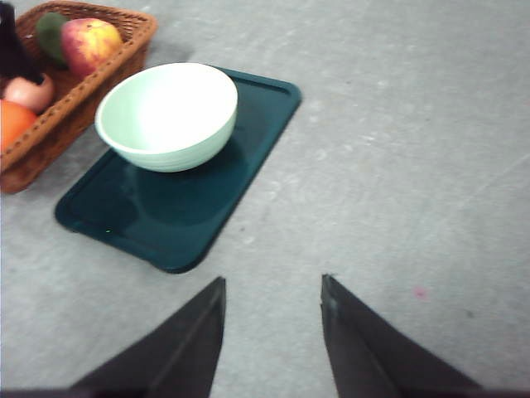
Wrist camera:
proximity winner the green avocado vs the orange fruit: orange fruit
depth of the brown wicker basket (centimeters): 38.5
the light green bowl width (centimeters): 13.4
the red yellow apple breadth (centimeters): 6.4
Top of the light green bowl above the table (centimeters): 6.2
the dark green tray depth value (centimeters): 35.1
